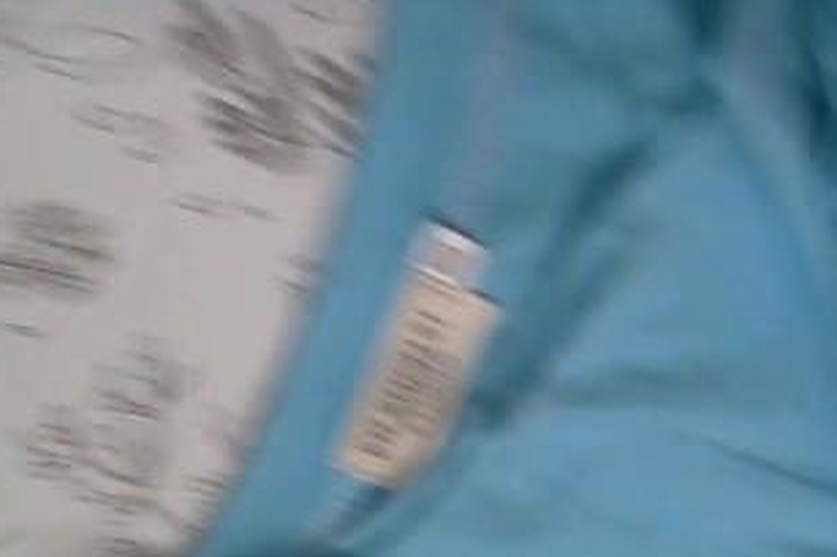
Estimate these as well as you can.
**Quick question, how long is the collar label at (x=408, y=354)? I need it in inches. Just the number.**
2.0

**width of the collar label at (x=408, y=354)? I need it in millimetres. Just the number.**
20

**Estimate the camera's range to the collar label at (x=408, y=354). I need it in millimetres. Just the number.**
196

